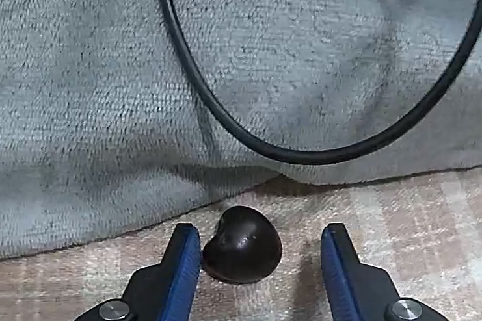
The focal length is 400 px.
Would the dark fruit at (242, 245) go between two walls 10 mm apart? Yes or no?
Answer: no
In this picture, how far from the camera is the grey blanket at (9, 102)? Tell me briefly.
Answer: Along the camera's viewing axis, the grey blanket at (9, 102) is 93 mm out.
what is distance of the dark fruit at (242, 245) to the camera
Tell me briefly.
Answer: The distance between the lens and the dark fruit at (242, 245) is 115 mm.
